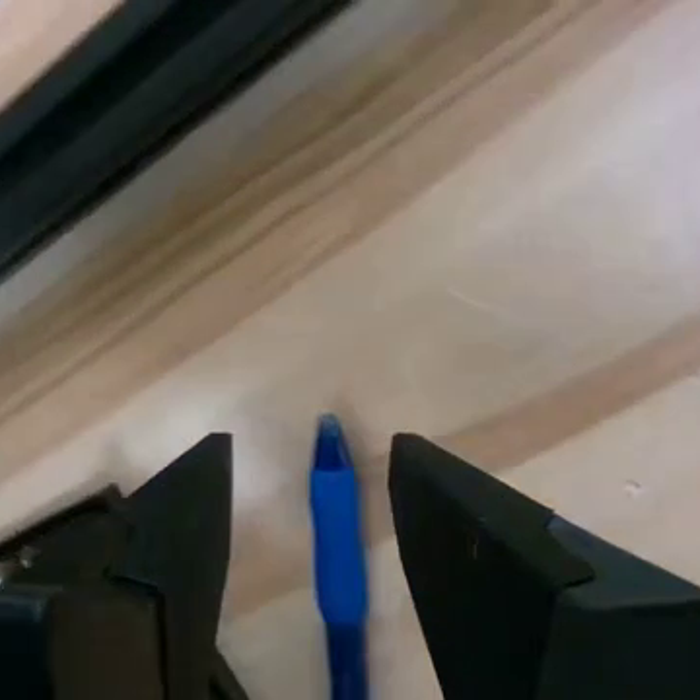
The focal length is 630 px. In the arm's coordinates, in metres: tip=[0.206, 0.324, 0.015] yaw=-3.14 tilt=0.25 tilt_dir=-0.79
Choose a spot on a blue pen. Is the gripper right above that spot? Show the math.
Blue pen: pixel (333, 555)
Spot straight below the gripper: (332, 429)
Error right in the image ~ 0.001 m
Error up in the image ~ -0.025 m
Image right, in the arm's axes = (cos(yaw), sin(yaw)) = (cos(-3.14), sin(-3.14)) = (-1.000, -0.002)
Image up, in the arm's axes = (-sin(yaw), cos(yaw)) = (0.002, -1.000)
Move = error right * image right + error up * image up = 0.001 * (-1.000, -0.002) + (-0.025) * (0.002, -1.000) = (-0.001, 0.025) m
Goal = tip + move = (0.206, 0.324) + (-0.001, 0.025) = (0.205, 0.349) m
Distance to move = sqrt((-0.001)**2 + 0.025**2) = 0.025 m
Lined up (within 0.02 m)? 0.025 >= 0.02, so no
